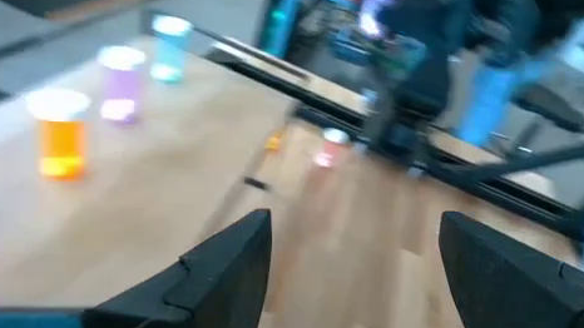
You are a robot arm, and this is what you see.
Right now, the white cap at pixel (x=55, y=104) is 239 mm from the gripper tips.
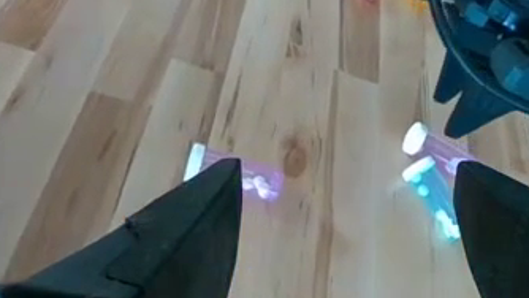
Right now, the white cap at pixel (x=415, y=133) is 319 mm from the gripper tips.
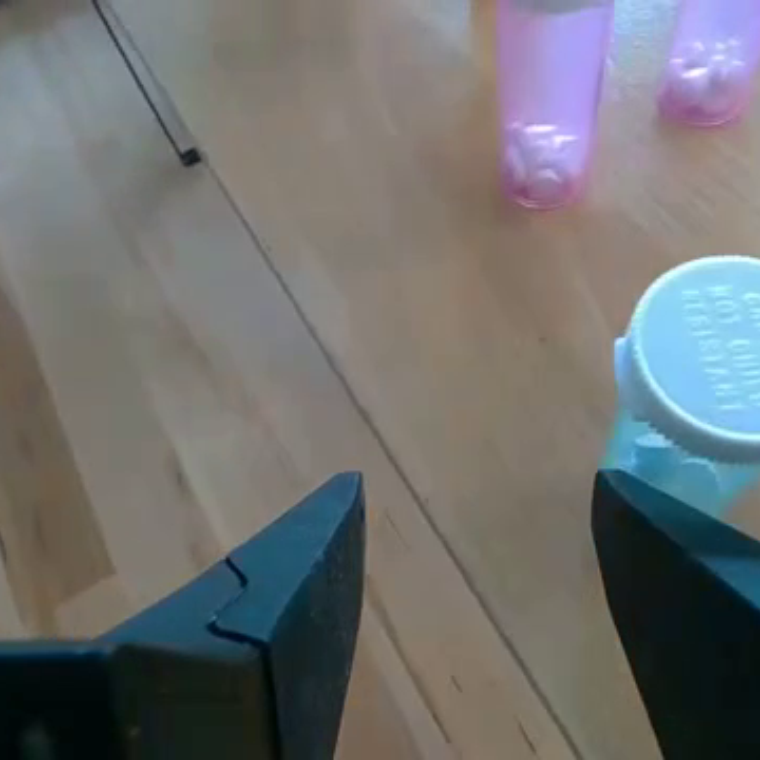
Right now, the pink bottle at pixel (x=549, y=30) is 86 mm from the gripper tips.
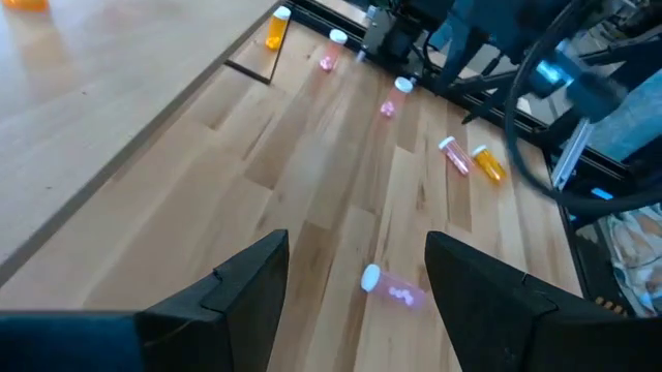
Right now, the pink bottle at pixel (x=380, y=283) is 258 mm from the gripper tips.
